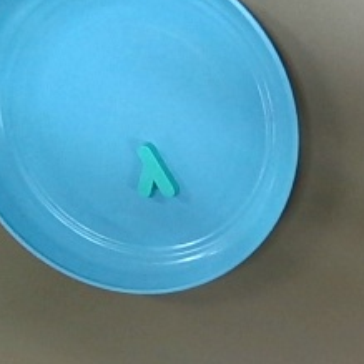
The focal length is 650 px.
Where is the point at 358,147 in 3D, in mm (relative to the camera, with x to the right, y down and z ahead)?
(102, -21, 363)

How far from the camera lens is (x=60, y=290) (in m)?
0.448

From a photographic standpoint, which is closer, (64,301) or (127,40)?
(127,40)

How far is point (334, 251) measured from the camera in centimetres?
38.6

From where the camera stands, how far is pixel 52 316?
0.456 m

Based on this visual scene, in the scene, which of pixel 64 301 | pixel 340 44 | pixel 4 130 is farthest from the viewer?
pixel 64 301

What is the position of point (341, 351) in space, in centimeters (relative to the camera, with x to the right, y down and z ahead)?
(10.3, 11.0, 40.5)

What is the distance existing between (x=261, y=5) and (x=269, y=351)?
218 mm

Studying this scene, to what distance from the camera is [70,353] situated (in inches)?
18.16

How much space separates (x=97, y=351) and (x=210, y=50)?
0.222 m

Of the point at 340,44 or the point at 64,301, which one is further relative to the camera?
the point at 64,301

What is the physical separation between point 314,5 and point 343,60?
0.033 m

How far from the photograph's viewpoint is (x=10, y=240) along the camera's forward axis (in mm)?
446

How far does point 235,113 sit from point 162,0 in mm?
72

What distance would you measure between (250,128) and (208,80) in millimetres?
35

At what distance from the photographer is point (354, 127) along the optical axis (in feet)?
1.183

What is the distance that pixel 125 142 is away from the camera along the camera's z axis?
0.394m

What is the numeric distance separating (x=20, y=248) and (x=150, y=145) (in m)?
0.122

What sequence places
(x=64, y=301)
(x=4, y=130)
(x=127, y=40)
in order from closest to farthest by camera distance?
(x=127, y=40), (x=4, y=130), (x=64, y=301)

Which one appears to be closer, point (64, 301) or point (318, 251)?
point (318, 251)

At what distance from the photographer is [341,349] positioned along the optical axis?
40.5cm

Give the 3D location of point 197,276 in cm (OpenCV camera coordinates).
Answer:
(1.0, 5.7, 39.0)

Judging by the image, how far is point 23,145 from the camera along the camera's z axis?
16.17 inches
